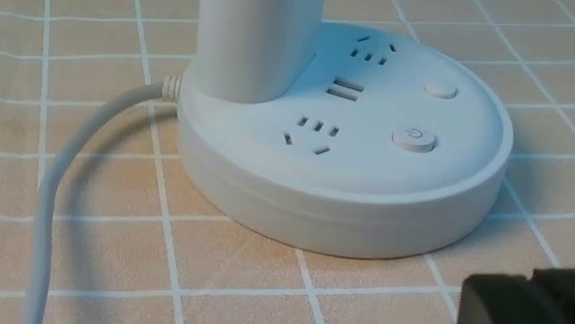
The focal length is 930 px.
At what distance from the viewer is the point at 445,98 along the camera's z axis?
39.3 centimetres

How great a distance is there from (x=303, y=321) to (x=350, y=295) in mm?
23

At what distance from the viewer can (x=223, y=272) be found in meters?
0.341

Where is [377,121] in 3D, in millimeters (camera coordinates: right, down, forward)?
(35, -16, 374)

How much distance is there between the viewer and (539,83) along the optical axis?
0.479 m

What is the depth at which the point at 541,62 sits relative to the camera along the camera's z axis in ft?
1.629

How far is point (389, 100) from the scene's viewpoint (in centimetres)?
38.7

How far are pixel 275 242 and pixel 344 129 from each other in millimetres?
52

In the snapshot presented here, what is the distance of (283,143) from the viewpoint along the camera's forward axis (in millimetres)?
357

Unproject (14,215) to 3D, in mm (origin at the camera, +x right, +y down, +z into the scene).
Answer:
(-104, 21, 351)

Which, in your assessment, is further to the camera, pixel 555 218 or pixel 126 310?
pixel 555 218

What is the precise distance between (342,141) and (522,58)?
17.5 cm

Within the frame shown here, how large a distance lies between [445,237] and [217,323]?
0.097 m

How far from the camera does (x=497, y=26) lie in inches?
20.60

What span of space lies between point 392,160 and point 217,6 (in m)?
0.088

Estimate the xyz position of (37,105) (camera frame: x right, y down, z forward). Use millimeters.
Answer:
(-112, -25, 410)

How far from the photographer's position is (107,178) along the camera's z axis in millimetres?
376

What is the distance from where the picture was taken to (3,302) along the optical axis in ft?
1.034

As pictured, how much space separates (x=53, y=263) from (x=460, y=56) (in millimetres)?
252
